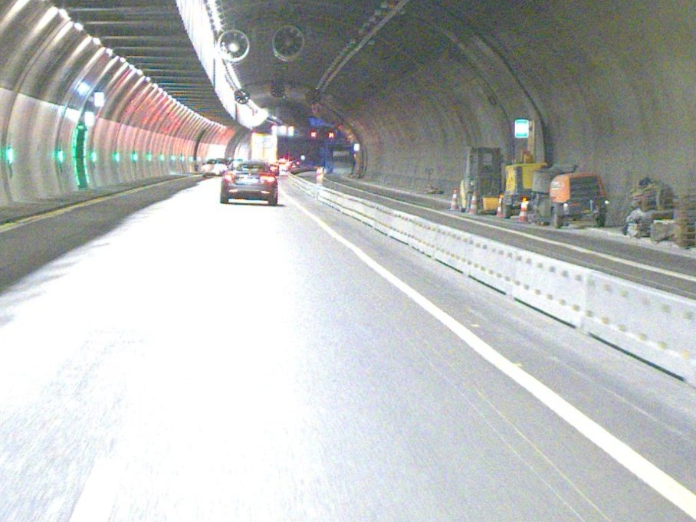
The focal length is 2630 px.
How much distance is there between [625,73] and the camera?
73.0 metres

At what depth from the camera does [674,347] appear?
19.7 m

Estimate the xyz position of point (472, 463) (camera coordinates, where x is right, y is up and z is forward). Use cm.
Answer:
(62, -100, 1308)

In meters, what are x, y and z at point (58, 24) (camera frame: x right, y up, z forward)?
(-7.25, 5.88, 65.43)

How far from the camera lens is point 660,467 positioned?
13.3 meters

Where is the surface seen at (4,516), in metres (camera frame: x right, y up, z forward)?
(-1.42, -1.05, 10.89)

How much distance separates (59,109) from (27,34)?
1926 centimetres

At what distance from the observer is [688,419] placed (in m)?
15.8

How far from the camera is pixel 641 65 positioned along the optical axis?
6864 cm

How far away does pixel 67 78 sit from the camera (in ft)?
253

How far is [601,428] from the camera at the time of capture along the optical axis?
15113 mm

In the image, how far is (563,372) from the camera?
1918 cm

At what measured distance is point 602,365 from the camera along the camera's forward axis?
65.5 ft

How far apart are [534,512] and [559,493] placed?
0.62m
